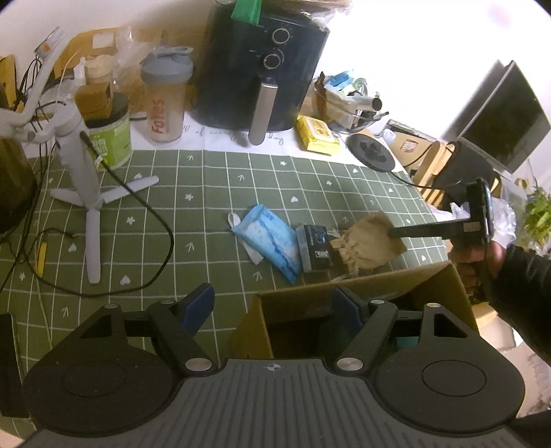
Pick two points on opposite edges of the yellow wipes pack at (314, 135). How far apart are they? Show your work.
Real size ≈ 11.1 cm
Opposite edges: (295, 130), (339, 142)
Size in pixels = √((339 − 295)² + (142 − 130)²) = 46 px
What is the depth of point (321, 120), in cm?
66.0
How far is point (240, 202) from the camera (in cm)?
44.1
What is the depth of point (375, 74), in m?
0.801
